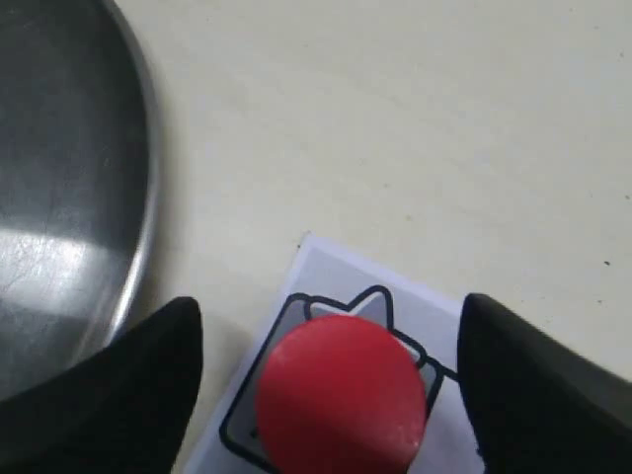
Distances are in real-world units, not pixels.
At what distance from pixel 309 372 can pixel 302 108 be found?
0.355 feet

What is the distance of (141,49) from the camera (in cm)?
17.3

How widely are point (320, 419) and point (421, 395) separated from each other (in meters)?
0.020

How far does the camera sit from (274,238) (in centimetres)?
16.3

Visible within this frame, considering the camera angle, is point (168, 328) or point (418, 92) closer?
point (168, 328)

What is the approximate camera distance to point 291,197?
0.168 meters

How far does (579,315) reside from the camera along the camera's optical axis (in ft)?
0.505

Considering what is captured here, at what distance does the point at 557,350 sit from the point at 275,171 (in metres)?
0.108

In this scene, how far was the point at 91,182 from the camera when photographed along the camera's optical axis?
0.166 m

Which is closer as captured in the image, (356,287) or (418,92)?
(356,287)

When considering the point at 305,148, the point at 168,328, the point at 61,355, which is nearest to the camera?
the point at 168,328

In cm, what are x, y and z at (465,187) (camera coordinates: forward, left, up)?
(16.8, -5.2, 1.1)

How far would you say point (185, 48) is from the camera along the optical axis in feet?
0.617

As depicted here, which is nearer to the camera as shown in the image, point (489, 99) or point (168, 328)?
point (168, 328)

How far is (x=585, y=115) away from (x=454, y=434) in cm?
11.9

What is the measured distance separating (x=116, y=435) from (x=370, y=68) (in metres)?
0.150

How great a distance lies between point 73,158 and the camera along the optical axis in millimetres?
170

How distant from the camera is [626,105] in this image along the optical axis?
0.177 metres

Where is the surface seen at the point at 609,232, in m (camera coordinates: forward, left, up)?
(0.162, -0.097, -0.005)

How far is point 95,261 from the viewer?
0.155 m

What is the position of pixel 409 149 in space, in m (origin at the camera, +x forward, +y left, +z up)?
(0.173, -0.034, 0.024)

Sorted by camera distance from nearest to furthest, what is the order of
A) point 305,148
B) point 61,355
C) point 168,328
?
point 168,328
point 61,355
point 305,148

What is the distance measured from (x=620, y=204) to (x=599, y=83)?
0.048 m
